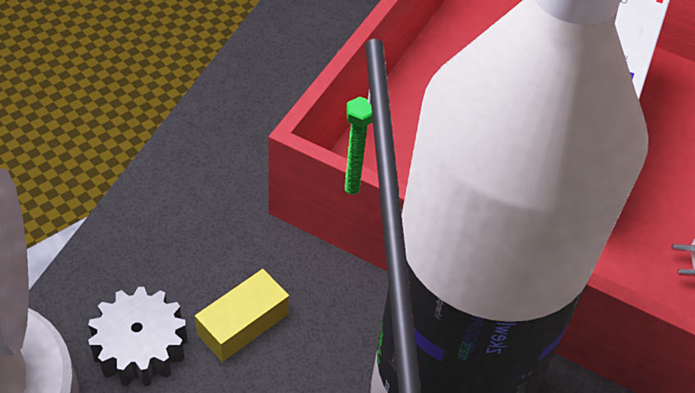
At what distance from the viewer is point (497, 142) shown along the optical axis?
1.134 feet

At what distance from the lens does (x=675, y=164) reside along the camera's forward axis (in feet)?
2.221

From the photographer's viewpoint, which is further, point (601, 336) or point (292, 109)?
point (292, 109)

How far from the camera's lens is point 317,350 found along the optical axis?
1.876 ft

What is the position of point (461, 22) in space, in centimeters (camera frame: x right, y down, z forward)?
(8.8, -13.5, 75.4)

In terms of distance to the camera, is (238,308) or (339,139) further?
(339,139)

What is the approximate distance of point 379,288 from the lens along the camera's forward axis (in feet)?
1.973

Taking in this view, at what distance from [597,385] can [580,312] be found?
56mm

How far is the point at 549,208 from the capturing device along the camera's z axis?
0.350 meters

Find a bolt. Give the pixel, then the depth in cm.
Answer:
[357,142], 29.1 cm

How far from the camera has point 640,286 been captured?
611mm

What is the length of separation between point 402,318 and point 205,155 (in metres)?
0.441

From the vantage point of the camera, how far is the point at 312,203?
0.598 metres

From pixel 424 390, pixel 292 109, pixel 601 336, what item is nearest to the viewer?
pixel 424 390

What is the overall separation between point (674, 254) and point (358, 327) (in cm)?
21.3

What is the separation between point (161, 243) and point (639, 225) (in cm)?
31.1

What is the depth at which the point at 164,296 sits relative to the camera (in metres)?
0.565

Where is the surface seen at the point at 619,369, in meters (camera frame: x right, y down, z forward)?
(0.156, 0.100, 0.561)
